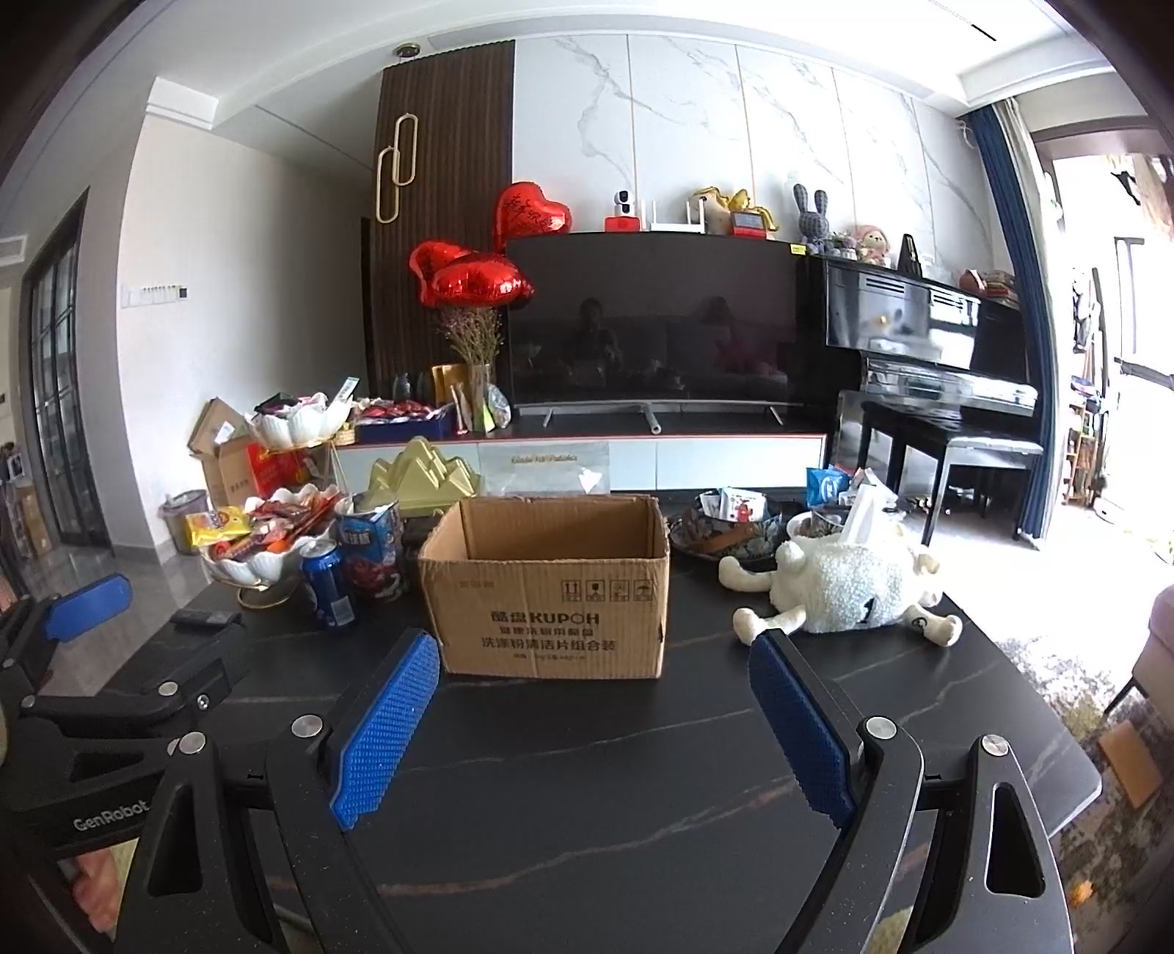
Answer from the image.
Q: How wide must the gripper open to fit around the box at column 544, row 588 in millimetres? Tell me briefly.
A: Somewhere near 231 millimetres.
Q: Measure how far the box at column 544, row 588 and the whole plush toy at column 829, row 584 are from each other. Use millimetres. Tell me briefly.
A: About 325 millimetres apart.
